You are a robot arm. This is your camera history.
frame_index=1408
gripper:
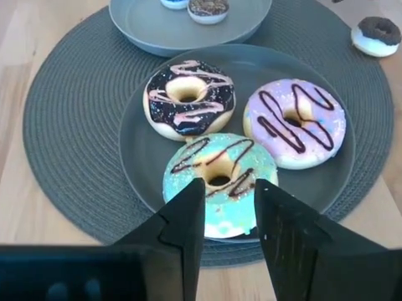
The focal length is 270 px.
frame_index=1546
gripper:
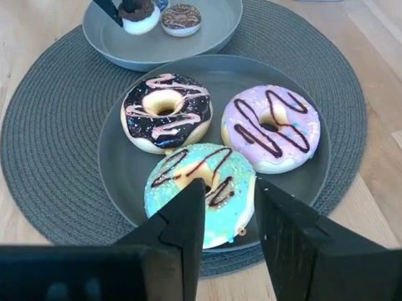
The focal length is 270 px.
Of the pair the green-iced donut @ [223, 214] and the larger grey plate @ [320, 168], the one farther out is the larger grey plate.
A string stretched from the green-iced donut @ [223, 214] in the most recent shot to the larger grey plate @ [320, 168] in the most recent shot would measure 9.4 cm.
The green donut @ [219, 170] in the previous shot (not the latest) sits 20.2 cm from the camera.
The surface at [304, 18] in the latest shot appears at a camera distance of 34.0 cm.
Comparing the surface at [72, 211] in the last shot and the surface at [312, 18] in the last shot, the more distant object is the surface at [312, 18] in the last shot.
